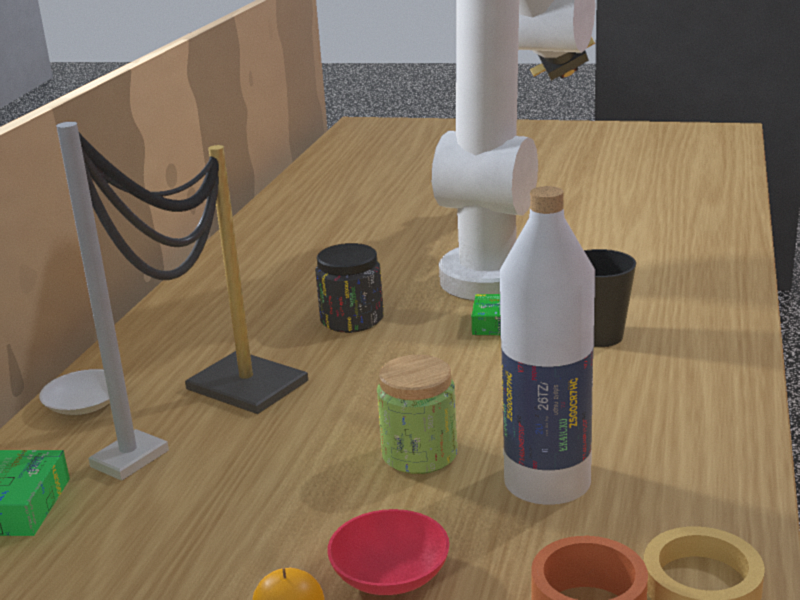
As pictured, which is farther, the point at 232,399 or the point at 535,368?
the point at 232,399

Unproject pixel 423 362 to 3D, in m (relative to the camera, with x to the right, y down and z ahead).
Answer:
(0.025, 0.065, 1.157)

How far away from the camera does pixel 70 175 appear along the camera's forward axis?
1.065 m

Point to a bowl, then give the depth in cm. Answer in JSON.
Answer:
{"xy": [76, 392], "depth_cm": 135.0}

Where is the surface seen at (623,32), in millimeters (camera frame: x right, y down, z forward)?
(564, -675, 2792)

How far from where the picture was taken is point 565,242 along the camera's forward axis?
1001 mm

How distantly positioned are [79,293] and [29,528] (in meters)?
0.492

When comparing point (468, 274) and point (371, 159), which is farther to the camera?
point (371, 159)

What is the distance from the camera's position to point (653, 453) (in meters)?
1.164

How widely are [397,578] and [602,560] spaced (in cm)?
18.4

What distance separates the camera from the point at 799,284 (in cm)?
300.7

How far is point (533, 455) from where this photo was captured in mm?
1074

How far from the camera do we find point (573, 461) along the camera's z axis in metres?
1.078

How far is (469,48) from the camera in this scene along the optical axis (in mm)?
1430

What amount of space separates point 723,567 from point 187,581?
0.487 meters

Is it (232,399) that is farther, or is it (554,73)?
(554,73)

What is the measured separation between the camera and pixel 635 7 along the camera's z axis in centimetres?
275.9

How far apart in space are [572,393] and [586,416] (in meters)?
0.039
